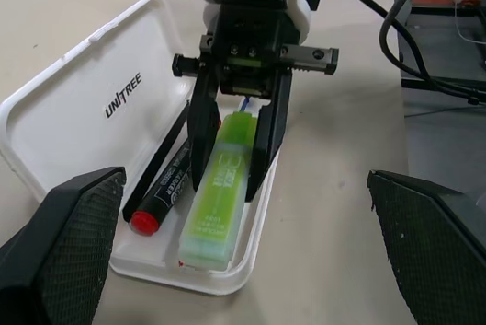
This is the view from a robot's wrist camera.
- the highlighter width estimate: 25 mm
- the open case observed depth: 206 mm
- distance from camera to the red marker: 234 mm
